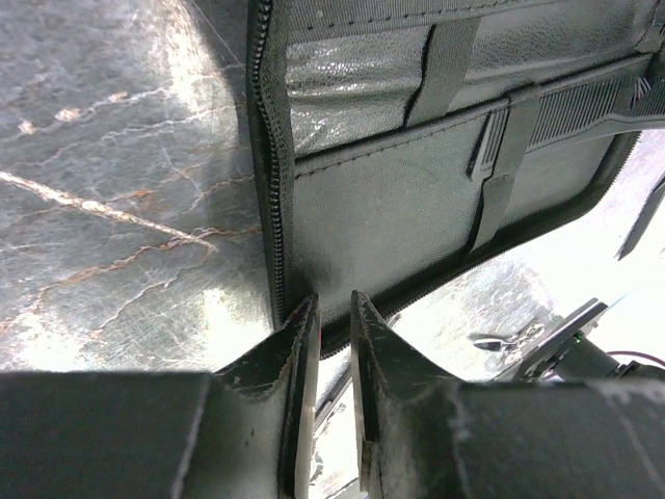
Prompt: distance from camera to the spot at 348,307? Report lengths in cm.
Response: 17.1 cm

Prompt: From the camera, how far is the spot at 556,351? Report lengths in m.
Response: 0.515 m

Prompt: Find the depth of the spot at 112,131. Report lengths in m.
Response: 0.084 m

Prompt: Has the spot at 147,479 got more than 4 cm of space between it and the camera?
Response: No

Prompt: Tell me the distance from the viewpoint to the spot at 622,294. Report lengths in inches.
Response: 26.1 in

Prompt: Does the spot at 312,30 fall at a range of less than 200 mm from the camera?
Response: Yes

